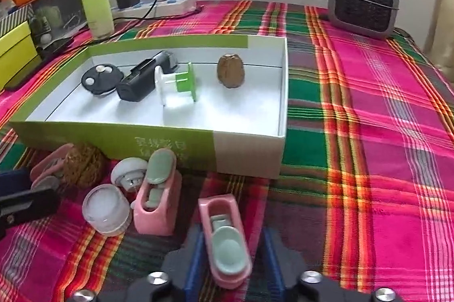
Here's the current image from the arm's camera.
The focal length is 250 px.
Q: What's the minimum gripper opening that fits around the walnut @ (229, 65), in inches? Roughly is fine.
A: 1 inch
